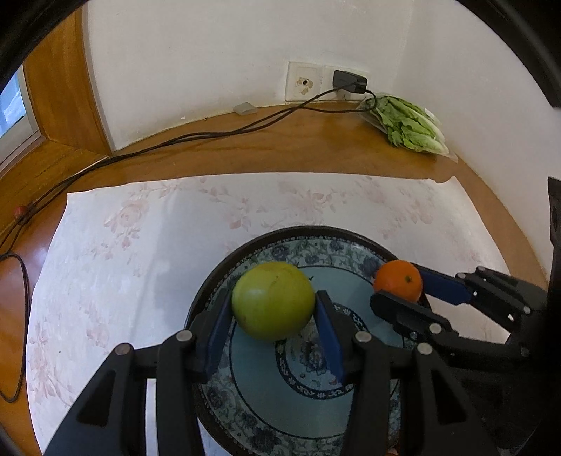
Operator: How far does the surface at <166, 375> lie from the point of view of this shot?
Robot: 5 centimetres
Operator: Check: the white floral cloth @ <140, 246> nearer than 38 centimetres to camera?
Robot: yes
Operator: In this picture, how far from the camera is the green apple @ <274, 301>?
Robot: 10 centimetres
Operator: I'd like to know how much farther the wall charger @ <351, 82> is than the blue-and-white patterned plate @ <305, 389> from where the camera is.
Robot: 22 centimetres
